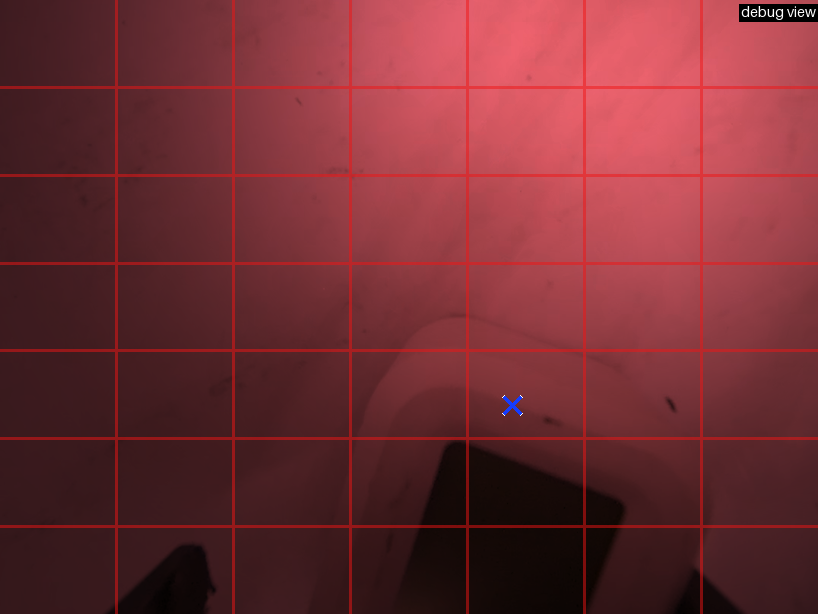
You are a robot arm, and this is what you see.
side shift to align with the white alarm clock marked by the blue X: right by 1.3 centimetres
